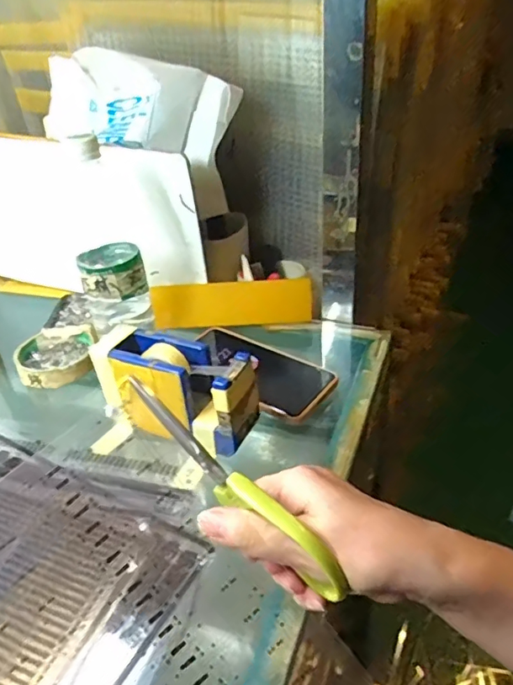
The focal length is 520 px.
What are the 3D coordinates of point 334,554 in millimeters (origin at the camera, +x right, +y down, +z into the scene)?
(39, 106, 260)

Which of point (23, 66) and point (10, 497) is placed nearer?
point (10, 497)

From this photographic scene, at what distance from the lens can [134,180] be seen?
57.0 centimetres

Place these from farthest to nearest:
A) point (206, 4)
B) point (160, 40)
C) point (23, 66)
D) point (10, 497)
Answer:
1. point (23, 66)
2. point (160, 40)
3. point (206, 4)
4. point (10, 497)

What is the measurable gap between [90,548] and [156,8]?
0.588 metres

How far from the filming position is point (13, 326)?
851 mm

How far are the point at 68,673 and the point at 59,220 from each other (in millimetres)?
536

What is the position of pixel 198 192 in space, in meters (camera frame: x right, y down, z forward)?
(-0.067, -0.174, 0.605)

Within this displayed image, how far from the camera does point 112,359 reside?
437mm

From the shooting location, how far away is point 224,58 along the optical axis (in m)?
0.594

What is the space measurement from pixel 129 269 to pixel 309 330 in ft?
0.698

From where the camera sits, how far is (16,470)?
44.1 centimetres

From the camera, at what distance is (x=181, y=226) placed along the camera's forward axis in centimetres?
57.6

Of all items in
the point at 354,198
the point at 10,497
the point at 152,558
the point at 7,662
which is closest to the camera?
the point at 7,662

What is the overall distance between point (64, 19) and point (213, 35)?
23.4 centimetres

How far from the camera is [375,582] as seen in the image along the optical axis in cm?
25.7

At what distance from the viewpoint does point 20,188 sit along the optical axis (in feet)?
2.207

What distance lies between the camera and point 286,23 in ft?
1.742

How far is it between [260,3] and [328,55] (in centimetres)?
13.9

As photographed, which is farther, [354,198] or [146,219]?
[146,219]

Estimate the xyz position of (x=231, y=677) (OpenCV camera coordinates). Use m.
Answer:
(-0.012, 0.166, 0.258)

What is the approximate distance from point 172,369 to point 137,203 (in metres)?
0.262

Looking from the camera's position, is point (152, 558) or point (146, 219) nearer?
point (152, 558)
